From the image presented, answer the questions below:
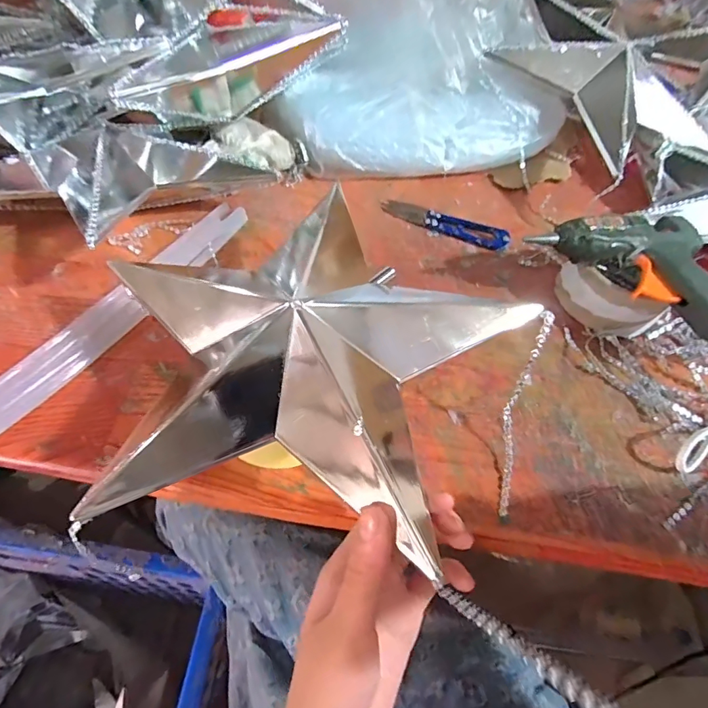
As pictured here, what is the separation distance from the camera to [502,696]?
325mm

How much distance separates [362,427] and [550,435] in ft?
0.571

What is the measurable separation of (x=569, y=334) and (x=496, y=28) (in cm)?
31.9

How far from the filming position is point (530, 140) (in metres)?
0.495

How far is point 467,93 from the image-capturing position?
0.468 meters

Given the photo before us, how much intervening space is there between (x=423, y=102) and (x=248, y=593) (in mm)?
464

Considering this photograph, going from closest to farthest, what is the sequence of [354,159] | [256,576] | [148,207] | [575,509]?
[575,509] < [256,576] < [148,207] < [354,159]

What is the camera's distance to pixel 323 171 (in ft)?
1.546

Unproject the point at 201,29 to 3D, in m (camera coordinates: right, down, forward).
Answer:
(-0.129, -0.271, 0.404)

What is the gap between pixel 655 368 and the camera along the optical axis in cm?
36.9

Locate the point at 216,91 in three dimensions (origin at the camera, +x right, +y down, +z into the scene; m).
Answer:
(-0.130, -0.244, 0.446)

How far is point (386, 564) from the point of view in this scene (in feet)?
0.613

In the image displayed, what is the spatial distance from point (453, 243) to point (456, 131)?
0.117 m

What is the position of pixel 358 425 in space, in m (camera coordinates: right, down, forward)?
(0.002, 0.034, 0.209)

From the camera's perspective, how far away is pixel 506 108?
471 millimetres

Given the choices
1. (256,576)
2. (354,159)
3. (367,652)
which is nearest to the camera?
(367,652)

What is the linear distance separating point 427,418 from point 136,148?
325mm

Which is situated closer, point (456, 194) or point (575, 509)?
point (575, 509)

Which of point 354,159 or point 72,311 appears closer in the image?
point 72,311

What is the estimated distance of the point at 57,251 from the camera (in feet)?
1.249

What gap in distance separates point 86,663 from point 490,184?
1.112m

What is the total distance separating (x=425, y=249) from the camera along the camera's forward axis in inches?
16.87

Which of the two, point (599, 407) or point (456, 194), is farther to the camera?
point (456, 194)
